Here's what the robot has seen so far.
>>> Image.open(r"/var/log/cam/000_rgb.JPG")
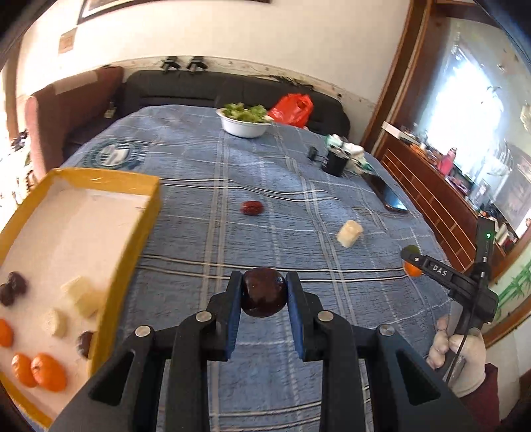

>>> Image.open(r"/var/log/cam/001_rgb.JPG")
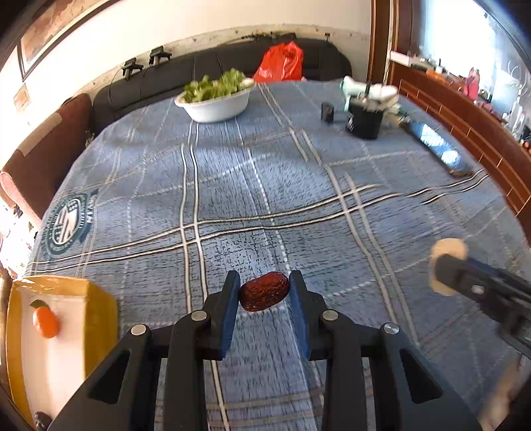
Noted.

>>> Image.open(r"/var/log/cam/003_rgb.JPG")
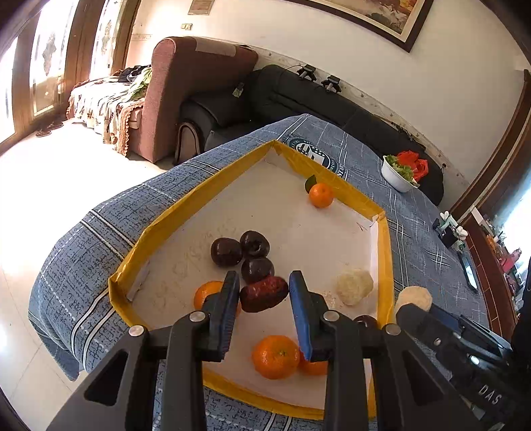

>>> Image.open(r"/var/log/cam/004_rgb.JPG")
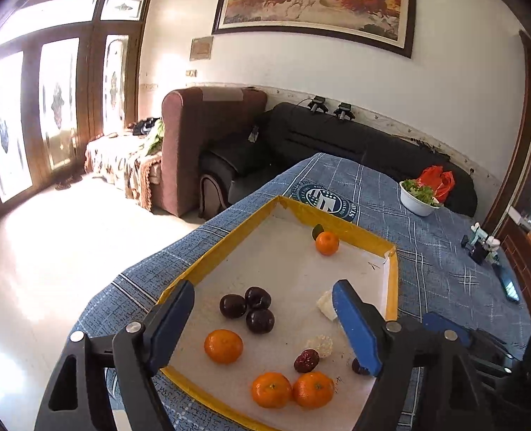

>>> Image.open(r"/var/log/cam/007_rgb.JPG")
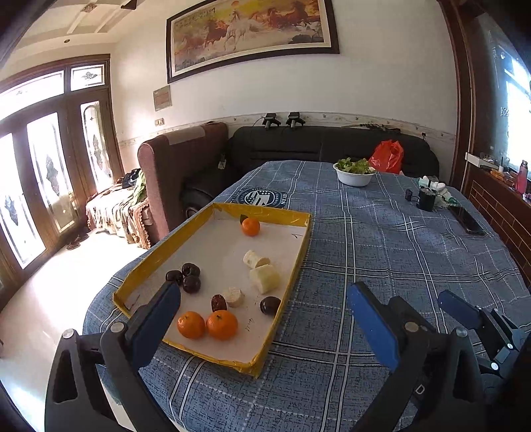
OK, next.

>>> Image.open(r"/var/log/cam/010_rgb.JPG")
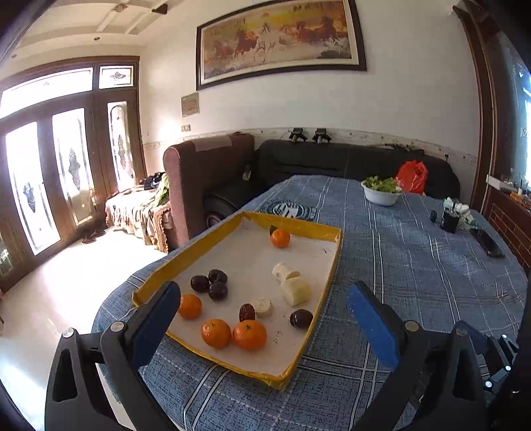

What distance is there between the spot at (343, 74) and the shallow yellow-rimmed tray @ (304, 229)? 1769 millimetres.
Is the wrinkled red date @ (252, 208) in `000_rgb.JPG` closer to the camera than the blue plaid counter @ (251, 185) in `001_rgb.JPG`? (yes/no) No.
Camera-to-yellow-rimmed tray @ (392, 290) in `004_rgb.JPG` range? 248 millimetres.
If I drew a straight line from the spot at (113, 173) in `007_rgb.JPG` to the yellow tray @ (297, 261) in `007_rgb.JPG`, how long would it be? 3427 millimetres.
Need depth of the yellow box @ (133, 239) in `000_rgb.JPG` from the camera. 173 millimetres.
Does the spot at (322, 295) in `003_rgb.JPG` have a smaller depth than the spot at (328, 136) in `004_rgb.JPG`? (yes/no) Yes.
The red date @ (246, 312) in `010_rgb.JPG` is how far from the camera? 232 millimetres.
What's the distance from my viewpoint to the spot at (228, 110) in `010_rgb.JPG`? 2008 millimetres.
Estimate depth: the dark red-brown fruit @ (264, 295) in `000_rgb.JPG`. 107 millimetres.
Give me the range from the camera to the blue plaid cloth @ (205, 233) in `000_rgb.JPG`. 249 millimetres.
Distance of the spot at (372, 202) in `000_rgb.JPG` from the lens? 416 millimetres.
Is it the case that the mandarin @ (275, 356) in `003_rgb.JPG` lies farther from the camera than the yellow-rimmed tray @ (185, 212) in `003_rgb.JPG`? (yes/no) No.
